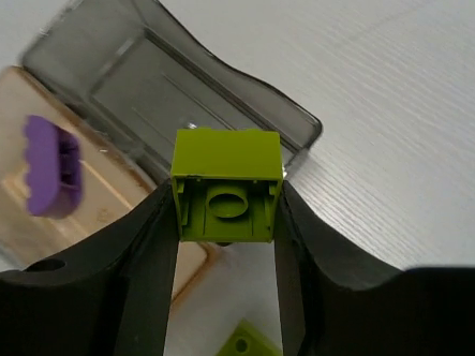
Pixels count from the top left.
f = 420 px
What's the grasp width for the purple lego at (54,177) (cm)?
3.3 cm or so.
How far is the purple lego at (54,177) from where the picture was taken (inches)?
The camera is 9.9 in from the purple lego at (54,177).
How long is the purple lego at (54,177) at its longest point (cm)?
5.8 cm or so.
